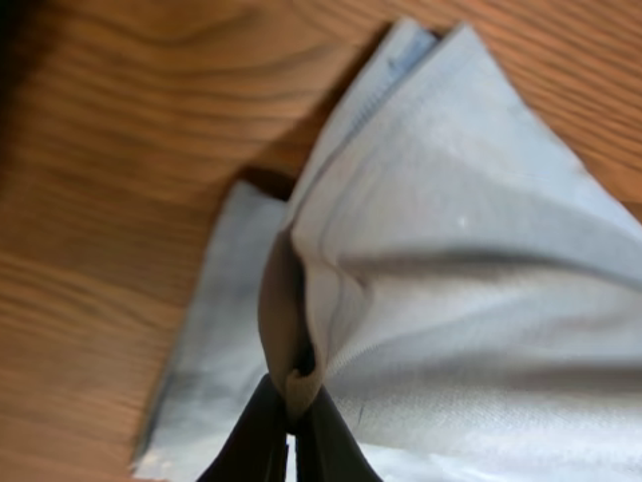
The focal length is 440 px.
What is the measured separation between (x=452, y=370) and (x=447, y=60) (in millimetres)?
137

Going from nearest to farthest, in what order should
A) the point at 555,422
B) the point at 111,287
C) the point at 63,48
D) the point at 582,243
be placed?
the point at 63,48
the point at 111,287
the point at 582,243
the point at 555,422

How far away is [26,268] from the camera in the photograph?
0.169 m

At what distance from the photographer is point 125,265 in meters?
0.175

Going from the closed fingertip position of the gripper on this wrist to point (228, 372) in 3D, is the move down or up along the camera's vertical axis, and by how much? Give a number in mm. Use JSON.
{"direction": "down", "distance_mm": 26}

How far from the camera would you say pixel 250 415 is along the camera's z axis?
7.1cm

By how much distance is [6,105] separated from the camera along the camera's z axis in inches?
5.96

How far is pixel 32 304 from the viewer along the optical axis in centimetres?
17.3

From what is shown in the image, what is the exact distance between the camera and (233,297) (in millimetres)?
185

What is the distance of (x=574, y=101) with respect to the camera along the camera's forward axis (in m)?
0.183

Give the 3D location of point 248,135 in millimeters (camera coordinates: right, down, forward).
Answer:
(-29, -41, 168)

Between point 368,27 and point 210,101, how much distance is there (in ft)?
0.214

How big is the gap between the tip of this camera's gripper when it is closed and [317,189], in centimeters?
9.9

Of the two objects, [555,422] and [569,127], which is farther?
[555,422]

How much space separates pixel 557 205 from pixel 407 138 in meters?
0.074

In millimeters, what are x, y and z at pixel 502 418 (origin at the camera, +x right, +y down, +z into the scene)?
(90, 88, 220)

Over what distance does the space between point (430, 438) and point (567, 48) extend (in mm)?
183

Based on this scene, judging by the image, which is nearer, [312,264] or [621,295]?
[312,264]

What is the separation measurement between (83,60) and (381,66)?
0.360 ft

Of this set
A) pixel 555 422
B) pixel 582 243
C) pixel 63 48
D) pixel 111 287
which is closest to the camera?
pixel 63 48

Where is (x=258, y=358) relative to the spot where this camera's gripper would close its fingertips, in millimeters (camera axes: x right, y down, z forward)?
(-21, 19, 99)

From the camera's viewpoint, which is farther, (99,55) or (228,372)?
(228,372)

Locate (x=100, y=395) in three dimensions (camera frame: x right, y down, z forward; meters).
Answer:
(-0.100, 0.070, 0.190)

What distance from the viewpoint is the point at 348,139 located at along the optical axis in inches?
6.78

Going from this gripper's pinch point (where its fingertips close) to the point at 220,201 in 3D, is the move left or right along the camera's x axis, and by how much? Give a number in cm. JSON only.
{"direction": "left", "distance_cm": 3.4}

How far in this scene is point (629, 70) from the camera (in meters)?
0.183
